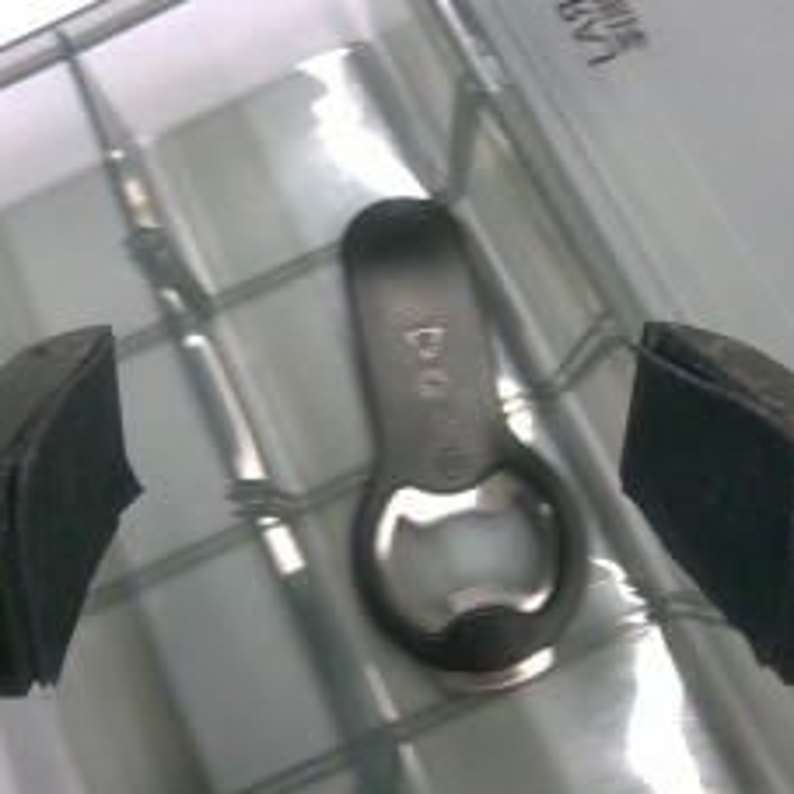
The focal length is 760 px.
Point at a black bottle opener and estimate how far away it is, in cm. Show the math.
Position in the image: (452, 463)
Edge pixels: (459, 230), (474, 674)
Size in pixels = sqrt((474 - 459)^2 + (674 - 230)^2) = 444 px
Physical size: about 9.1 cm
Distance = focal length * physical size / size in pixels = 760 * 9.1 / 444 = 15.6 cm
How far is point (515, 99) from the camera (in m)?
0.165
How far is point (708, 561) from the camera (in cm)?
8.6
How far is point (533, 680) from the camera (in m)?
0.149
